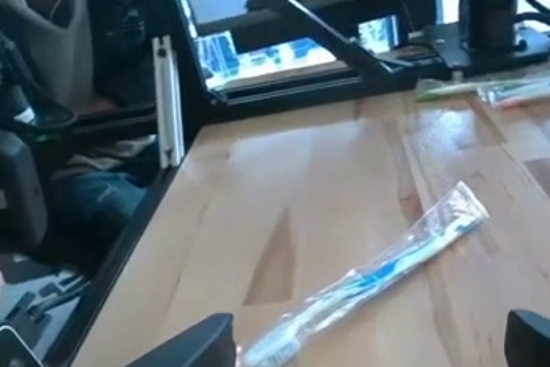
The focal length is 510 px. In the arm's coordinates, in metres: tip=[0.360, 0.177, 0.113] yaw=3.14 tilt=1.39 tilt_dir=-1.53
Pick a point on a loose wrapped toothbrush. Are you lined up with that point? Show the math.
Loose wrapped toothbrush: pixel (359, 280)
Where the gripper would land if it went straight down: below the image
Offset right in the image: about -0.017 m
Offset up in the image: about 0.164 m
Image right, in the arm's axes = (cos(yaw), sin(yaw)) = (cos(3.14), sin(3.14)) = (-1.000, 0.002)
Image up, in the arm's axes = (-sin(yaw), cos(yaw)) = (-0.002, -1.000)
Move = offset right * image right + offset up * image up = -0.017 * (-1.000, 0.002) + 0.164 * (-0.002, -1.000) = (0.017, -0.164) m
New position = tip + move = (0.360, 0.177) + (0.017, -0.164) = (0.377, 0.013) m
Distance to move = sqrt(0.017^2 + (-0.164)^2) = 0.165 m
Lined up (within 0.02 m)? 0.165 >= 0.02, so no
